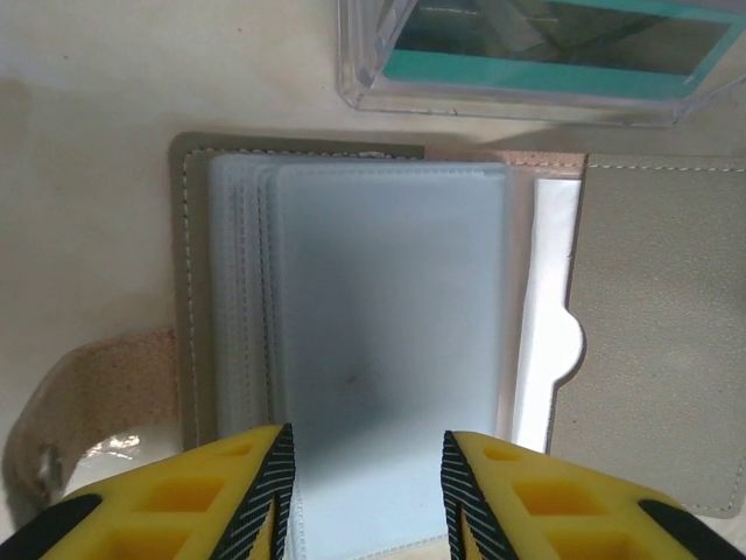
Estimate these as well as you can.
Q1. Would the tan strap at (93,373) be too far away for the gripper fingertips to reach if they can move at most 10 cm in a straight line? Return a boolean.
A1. False

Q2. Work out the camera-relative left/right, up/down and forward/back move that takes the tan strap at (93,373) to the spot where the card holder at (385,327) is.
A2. Right: 6.3 cm, then up: 0.9 cm, then forward: 0.7 cm.

